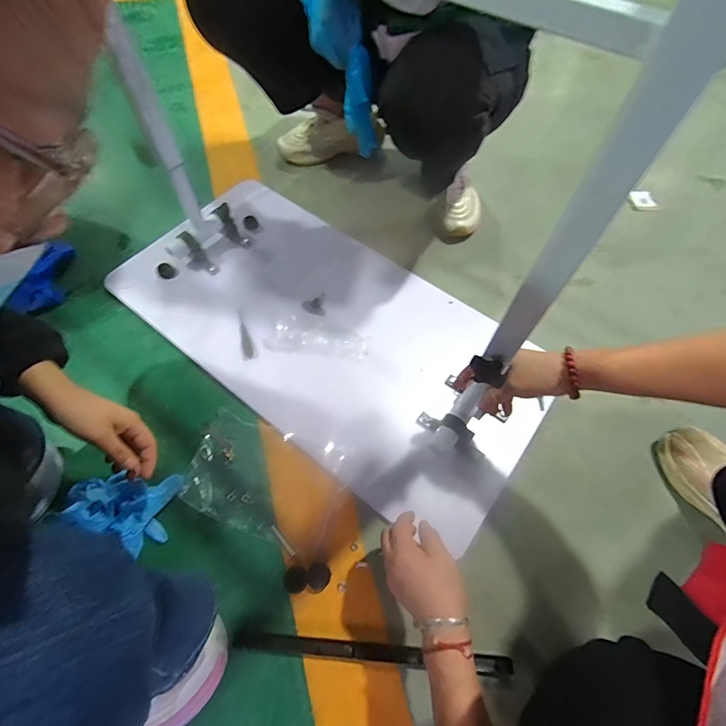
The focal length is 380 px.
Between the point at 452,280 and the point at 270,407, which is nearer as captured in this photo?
the point at 270,407

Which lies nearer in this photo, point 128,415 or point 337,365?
point 128,415

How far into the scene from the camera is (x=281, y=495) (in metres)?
0.551

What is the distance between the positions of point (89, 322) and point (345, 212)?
0.544 metres

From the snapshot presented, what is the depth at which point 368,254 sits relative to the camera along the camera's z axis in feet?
2.456

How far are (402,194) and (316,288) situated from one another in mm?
306

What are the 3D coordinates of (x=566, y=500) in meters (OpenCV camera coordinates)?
(0.298, 0.201, 0.558)

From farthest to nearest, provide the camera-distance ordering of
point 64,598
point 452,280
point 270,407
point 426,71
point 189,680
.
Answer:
point 452,280
point 270,407
point 426,71
point 189,680
point 64,598

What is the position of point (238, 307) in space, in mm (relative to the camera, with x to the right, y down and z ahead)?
(-224, -99, 684)

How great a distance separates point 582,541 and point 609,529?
0.046m

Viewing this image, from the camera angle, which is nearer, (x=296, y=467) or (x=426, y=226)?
(x=296, y=467)

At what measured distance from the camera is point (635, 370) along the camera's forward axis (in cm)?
36.4

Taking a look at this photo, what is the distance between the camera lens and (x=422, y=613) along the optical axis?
377 mm

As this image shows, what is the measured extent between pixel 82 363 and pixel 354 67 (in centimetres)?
61.9

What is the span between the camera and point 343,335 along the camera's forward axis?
26.01 inches

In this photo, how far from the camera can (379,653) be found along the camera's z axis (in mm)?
467

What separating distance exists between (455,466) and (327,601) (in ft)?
0.817

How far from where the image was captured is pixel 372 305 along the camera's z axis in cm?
69.6

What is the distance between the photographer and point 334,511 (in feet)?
1.780

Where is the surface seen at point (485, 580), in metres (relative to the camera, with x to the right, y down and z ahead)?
(0.162, 0.287, 0.503)

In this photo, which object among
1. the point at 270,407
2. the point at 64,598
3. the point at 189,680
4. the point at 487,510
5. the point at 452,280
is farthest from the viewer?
the point at 452,280

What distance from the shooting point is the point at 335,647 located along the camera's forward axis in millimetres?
467

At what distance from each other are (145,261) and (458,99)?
1.912 feet
